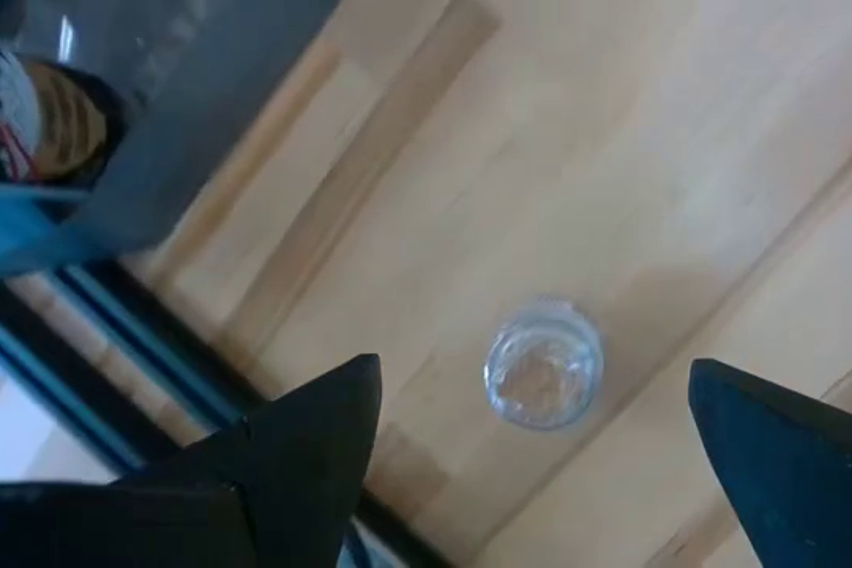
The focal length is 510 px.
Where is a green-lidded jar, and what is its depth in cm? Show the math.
Position in the image: (52, 119)
Edges: (52, 63), (52, 183)
Span in the image = 183 - 63 = 120 px
Actual span ~ 5.1 cm
Depth = focal length * actual span / span in the image = 510 * 5.1 / 120 = 21.7 cm
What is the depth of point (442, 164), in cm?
22.4
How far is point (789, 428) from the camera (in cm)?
7.6
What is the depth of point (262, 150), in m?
0.239
